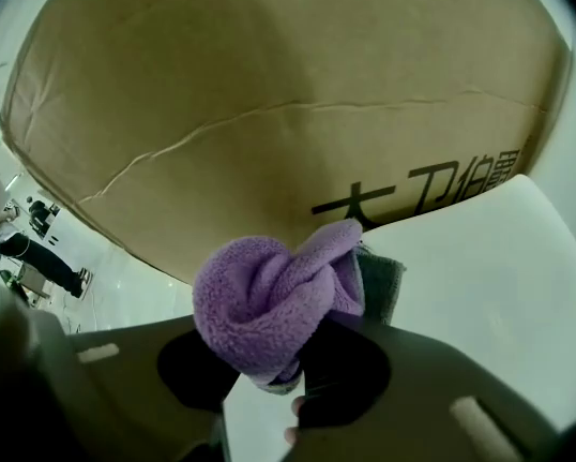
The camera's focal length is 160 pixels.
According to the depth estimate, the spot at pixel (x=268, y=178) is 4.2 inches from the camera.
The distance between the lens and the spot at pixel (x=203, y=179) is 3.8 inches.
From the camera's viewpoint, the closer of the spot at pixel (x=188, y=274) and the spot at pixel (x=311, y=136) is the spot at pixel (x=311, y=136).
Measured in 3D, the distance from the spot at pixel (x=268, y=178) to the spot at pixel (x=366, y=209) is 3.9 inches.
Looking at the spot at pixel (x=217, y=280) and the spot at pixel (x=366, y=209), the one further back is the spot at pixel (x=366, y=209).
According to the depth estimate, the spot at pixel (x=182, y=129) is 2.7 inches from the camera.
